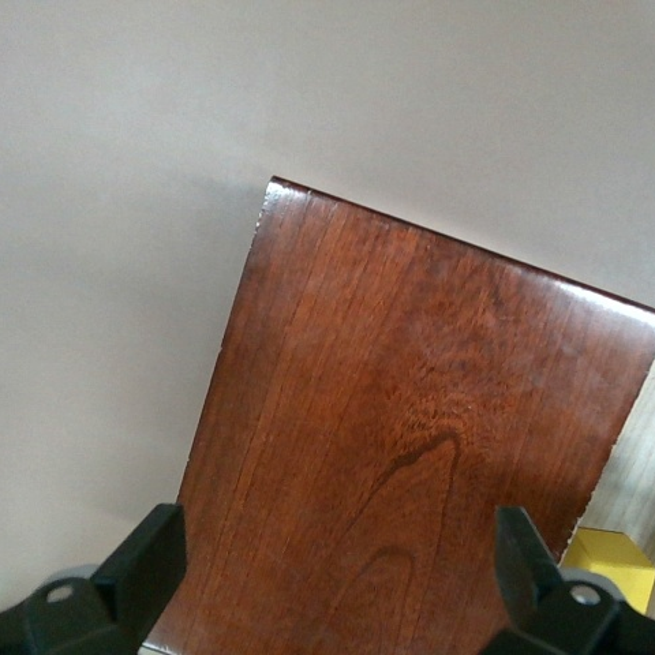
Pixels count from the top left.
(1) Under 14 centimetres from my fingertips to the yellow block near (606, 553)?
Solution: No.
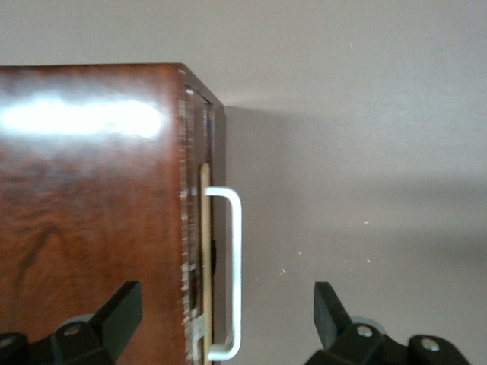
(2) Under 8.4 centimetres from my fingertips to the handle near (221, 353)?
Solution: No.
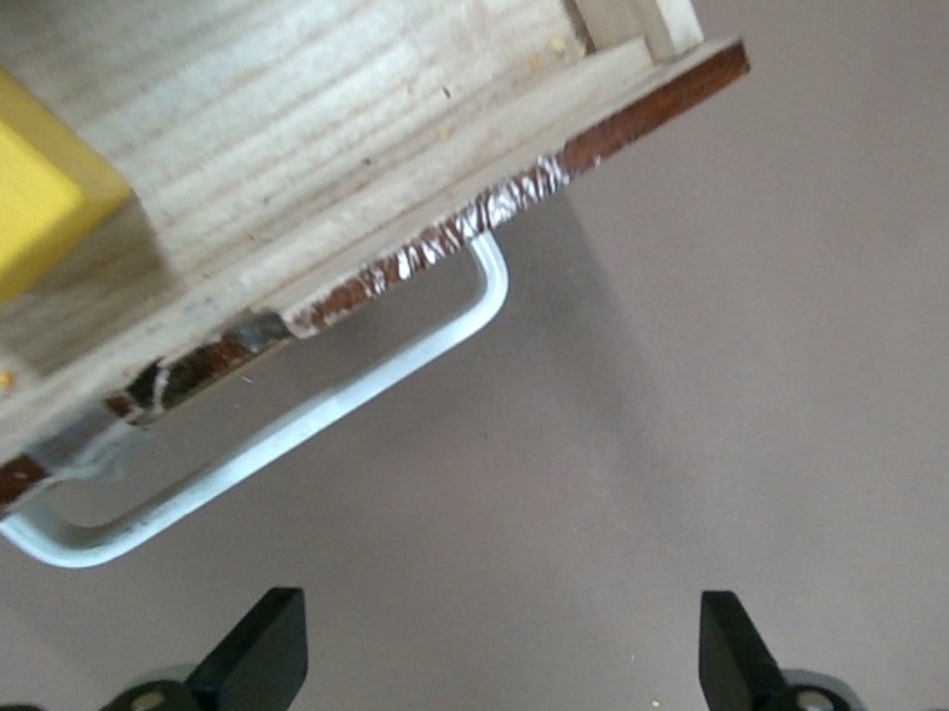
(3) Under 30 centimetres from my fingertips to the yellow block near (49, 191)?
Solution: Yes.
